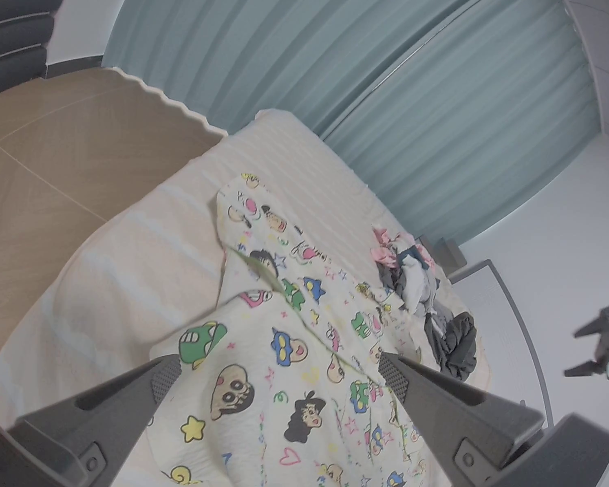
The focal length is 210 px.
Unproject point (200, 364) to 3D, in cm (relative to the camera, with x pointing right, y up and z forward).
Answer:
(-8.3, -10.0, 14.4)

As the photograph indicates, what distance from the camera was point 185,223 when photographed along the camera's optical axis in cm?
25.0

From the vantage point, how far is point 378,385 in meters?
0.32

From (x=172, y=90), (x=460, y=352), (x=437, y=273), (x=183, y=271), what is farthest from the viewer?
(x=437, y=273)

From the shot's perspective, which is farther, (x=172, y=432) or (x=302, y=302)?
(x=302, y=302)

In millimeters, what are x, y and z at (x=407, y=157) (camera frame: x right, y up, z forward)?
(735, 608, 1388)

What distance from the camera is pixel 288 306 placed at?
251mm

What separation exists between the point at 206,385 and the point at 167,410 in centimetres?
3.9

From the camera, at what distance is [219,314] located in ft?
0.59

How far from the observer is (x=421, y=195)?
159.1 centimetres

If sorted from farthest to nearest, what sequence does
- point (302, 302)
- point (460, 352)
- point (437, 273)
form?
1. point (437, 273)
2. point (460, 352)
3. point (302, 302)

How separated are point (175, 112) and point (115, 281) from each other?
56.77 inches

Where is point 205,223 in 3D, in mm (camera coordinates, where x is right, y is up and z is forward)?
(-137, 29, 274)

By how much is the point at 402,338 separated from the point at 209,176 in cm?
55.2

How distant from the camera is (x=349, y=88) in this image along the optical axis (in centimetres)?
110.1

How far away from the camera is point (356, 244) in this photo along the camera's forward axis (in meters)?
0.61

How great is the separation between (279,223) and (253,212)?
56 millimetres

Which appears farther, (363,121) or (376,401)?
(363,121)

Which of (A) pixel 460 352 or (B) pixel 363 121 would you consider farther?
(B) pixel 363 121

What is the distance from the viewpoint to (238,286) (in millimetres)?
233

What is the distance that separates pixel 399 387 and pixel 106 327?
21.4 cm

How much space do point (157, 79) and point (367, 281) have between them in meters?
1.72

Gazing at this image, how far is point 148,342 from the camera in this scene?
14.4 centimetres
